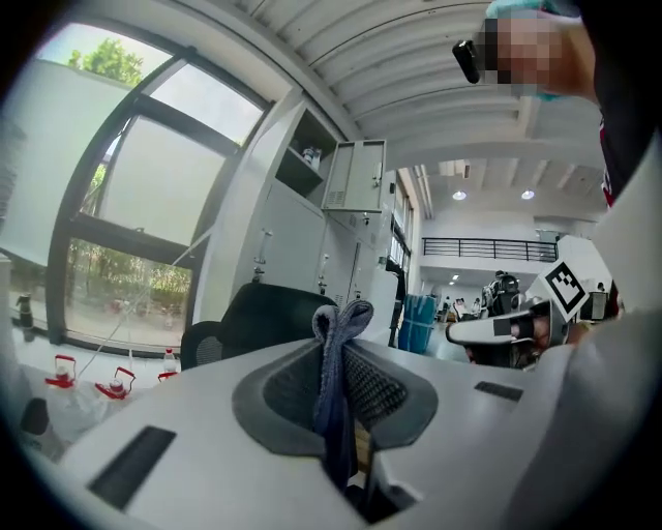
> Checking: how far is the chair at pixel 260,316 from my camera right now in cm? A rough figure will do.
About 37 cm
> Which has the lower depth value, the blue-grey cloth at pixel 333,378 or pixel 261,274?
The blue-grey cloth at pixel 333,378
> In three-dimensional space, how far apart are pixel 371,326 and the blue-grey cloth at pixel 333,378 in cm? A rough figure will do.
About 117 cm
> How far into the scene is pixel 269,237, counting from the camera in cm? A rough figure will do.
About 48 cm
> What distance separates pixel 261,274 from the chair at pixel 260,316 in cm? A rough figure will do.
About 14 cm
